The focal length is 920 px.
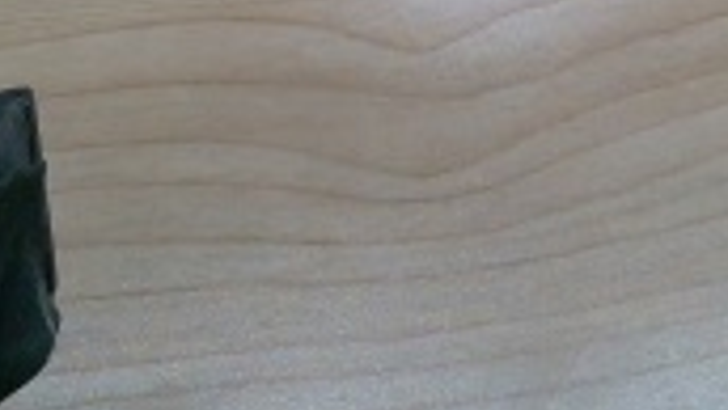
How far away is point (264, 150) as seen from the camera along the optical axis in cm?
13.9

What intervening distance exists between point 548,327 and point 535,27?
0.055 meters

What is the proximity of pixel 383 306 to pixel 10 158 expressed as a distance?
0.056 m

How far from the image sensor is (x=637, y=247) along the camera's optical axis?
0.129 meters

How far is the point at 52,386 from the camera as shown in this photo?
0.118 meters

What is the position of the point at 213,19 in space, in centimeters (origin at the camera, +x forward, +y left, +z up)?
(15.4, 2.5, 3.2)

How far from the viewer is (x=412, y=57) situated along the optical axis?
14.9 cm

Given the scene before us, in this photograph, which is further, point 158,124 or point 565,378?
point 158,124

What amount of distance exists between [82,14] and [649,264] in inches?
3.94

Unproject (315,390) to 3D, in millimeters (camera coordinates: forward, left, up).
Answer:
(118, 6, -23)

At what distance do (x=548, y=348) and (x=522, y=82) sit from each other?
46 millimetres

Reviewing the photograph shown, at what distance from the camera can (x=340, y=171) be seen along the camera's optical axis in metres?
0.137

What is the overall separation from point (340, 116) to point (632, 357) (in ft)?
0.181

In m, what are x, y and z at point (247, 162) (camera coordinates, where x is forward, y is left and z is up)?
(0.138, 0.017, 0.007)

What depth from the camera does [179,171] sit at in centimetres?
13.7

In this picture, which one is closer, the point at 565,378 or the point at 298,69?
the point at 565,378

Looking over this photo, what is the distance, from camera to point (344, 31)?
0.152m

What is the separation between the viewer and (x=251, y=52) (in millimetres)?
150

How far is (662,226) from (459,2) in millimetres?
53

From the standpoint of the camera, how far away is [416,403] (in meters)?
0.117
